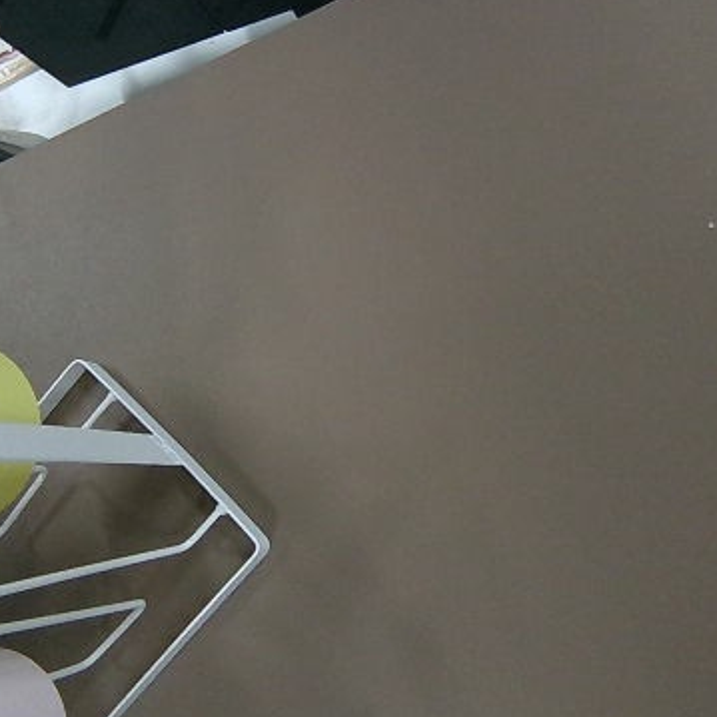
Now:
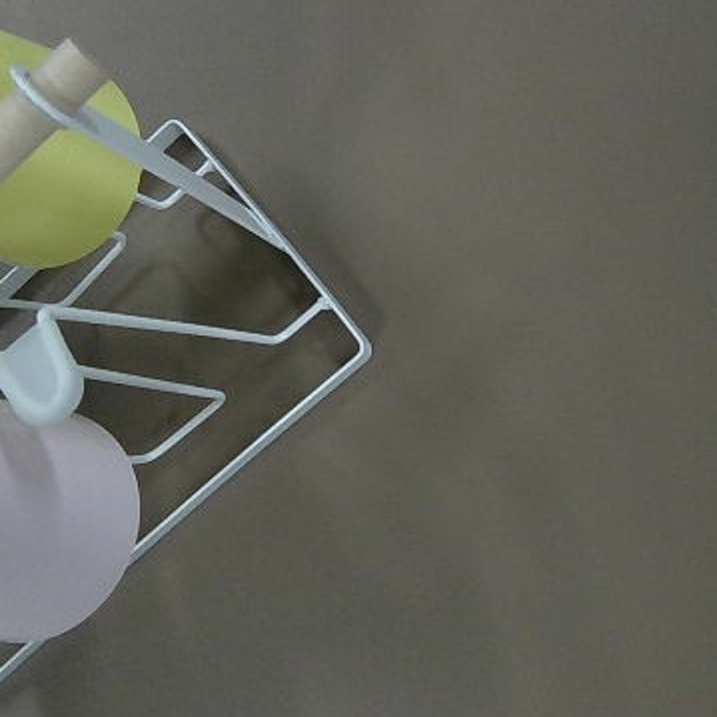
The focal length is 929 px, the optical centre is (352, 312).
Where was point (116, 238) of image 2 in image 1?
[38, 471]
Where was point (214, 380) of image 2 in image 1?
[135, 585]
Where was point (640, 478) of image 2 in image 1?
[507, 633]
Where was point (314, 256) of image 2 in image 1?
[211, 465]
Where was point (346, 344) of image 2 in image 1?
[246, 541]
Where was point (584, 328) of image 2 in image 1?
[444, 504]
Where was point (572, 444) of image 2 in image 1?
[447, 608]
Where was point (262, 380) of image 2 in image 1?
[179, 577]
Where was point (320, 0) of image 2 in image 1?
[193, 239]
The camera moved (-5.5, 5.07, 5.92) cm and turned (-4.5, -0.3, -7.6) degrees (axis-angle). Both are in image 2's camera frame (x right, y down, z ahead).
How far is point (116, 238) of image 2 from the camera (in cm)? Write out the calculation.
In image 1: (38, 471)
Lens distortion: small
With the camera's turn undone = (38, 471) rotated by (4.5, 0.3, 7.6) degrees = (33, 355)
Parallax in y = 355 − 238 = 117 px
Pixels from centre = 355 − 312 = 43 px
Depth = (focal length × move down − pixels from centre × move ahead) / parallax = (929 × 5.07 − 43 × 5.92) / 117 = (4710.03 − 254.56) / 117 = 4455.47 / 117 = 38.1 cm
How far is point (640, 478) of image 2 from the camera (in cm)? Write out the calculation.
In image 1: (507, 633)
Lens distortion: small
With the camera's turn undone = (507, 633) rotated by (4.5, 0.3, 7.6) degrees = (470, 571)
Parallax in x = 470 − 640 = -170 px
Pixels from centre = 470 − 352 = 118 px
Depth = (focal length × move right − pixels from centre × move ahead) / parallax = (929 × (-5.5) − 118 × 5.92) / (-170) = (-5109.5 − 698.56) / (-170) = -5808.06 / (-170) = 34.2 cm
